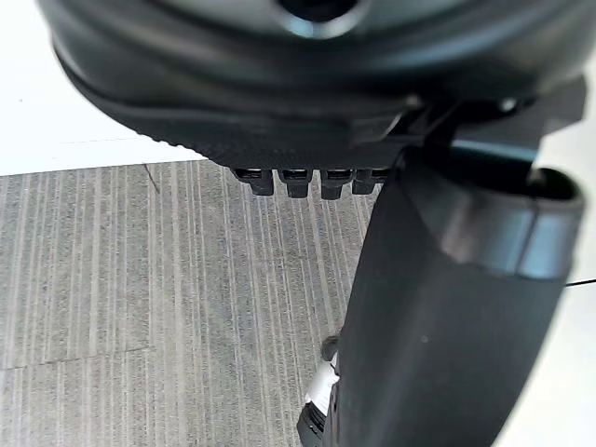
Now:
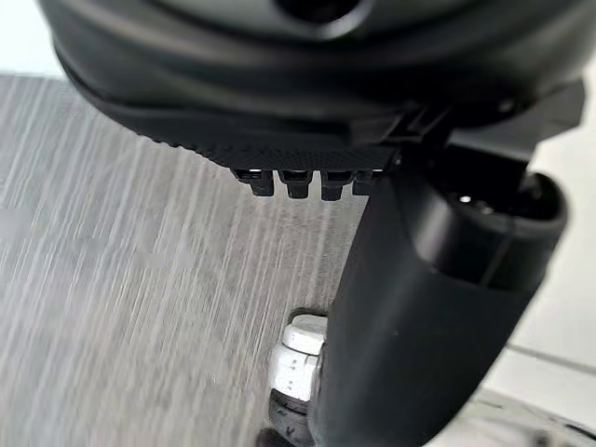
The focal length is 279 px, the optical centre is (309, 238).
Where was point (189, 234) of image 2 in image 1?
[185, 307]
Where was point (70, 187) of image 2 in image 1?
[20, 305]
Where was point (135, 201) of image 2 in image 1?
[109, 294]
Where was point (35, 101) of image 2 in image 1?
out of view
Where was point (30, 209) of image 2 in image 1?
out of view
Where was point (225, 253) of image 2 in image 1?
[232, 312]
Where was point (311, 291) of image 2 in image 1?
[331, 317]
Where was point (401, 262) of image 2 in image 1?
on the gripper
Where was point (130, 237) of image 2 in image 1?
[116, 335]
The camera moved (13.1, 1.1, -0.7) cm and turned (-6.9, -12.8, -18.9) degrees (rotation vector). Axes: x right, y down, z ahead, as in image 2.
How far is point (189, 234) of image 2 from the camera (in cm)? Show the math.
In image 1: (185, 307)
Lens distortion: small
Corrected for the turn = (185, 307) rotated by (6.9, 12.8, 18.9) degrees = (245, 239)
Disparity in x = 245 - 189 = 56 px
Pixels from centre = 245 - 309 = -64 px
Depth = (focal length * move right - pixels from centre * move ahead) / disparity = (279 * 13.1 - (-64) * (-0.7)) / 56 = (3654.9 - 44.8) / 56 = 3610.1 / 56 = 64.5 cm
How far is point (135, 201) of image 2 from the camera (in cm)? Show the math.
In image 1: (109, 294)
Lens distortion: small
Corrected for the turn = (109, 294) rotated by (6.9, 12.8, 18.9) degrees = (190, 206)
Disparity in x = 190 - 135 = 55 px
Pixels from centre = 190 - 309 = -119 px
Depth = (focal length * move right - pixels from centre * move ahead) / disparity = (279 * 13.1 - (-119) * (-0.7)) / 55 = (3654.9 - 83.3) / 55 = 3571.6 / 55 = 64.9 cm
